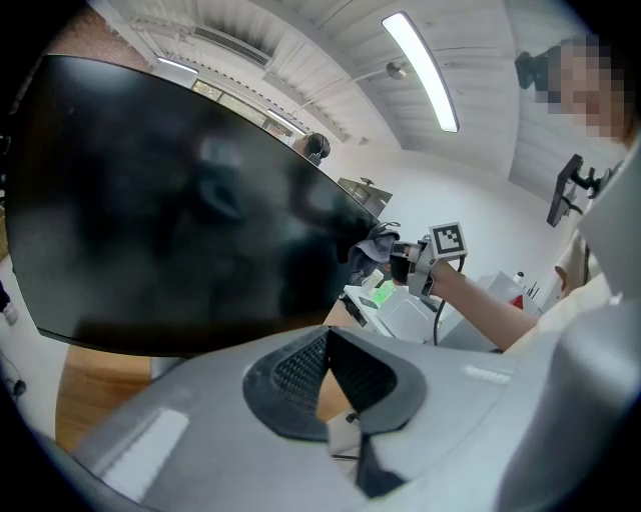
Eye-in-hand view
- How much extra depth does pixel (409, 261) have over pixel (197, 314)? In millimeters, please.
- approximately 147 mm
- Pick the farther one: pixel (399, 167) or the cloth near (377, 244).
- pixel (399, 167)
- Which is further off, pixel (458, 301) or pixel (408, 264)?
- pixel (408, 264)
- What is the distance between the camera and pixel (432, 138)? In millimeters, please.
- approximately 1618 mm
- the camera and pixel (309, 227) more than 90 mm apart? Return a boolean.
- true
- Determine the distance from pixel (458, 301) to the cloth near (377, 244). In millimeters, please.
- approximately 204 mm
